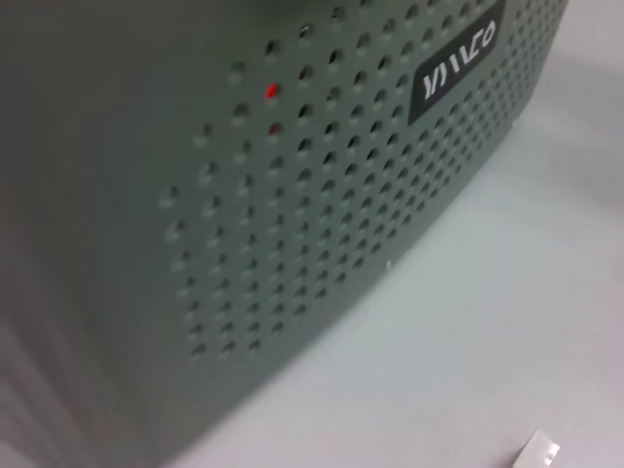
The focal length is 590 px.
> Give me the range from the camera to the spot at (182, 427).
The camera is 0.186 m from the spot at (182, 427).
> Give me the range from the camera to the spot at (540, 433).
The camera is 0.217 m from the spot at (540, 433).
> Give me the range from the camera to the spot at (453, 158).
The camera is 0.242 m from the spot at (453, 158).
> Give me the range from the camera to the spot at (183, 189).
The camera is 0.124 m from the spot at (183, 189).
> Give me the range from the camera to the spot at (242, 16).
The camera is 0.108 m from the spot at (242, 16).
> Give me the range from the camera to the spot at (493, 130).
The camera is 0.274 m from the spot at (493, 130).
